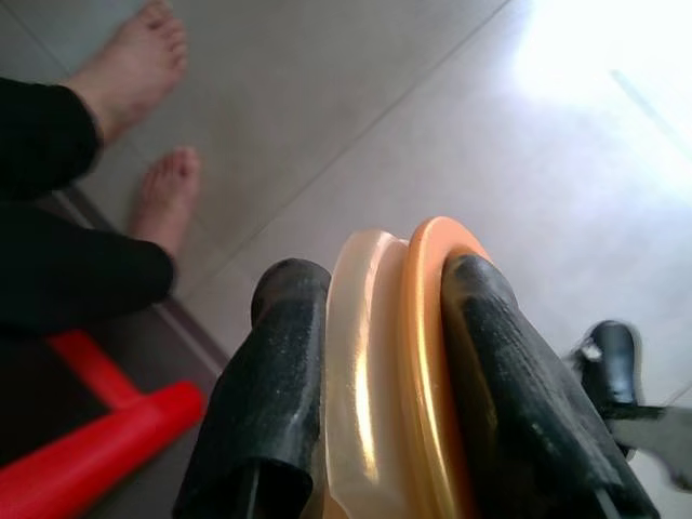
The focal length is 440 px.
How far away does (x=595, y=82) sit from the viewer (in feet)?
2.108

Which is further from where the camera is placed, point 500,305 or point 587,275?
point 587,275

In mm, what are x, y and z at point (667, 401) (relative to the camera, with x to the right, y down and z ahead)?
(473, 220, 654)

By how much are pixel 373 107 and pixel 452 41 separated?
151mm

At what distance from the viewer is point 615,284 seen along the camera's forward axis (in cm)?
65.0

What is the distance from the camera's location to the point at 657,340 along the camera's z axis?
2.139ft

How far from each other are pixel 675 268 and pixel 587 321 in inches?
5.89

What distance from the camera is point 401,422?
64 millimetres

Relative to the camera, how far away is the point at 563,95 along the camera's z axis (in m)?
0.643

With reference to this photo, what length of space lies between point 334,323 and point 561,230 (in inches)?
25.82

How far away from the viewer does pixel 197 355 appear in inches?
25.06

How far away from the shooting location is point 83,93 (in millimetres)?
481

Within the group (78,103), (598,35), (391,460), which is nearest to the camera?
(391,460)

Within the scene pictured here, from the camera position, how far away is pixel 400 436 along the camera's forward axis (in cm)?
6.2

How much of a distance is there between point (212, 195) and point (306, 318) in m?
0.637

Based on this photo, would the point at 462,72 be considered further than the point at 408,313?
Yes

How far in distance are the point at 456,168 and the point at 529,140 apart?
11.4cm

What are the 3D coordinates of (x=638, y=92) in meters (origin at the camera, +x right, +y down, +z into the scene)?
(0.420, -0.240, 0.641)

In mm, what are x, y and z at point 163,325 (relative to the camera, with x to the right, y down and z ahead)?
(-275, 102, 636)

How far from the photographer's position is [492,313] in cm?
6.7

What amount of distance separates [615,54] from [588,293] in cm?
35.3

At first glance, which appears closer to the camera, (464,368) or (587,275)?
(464,368)

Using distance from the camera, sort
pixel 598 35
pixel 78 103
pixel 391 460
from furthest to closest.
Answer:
pixel 598 35 → pixel 78 103 → pixel 391 460
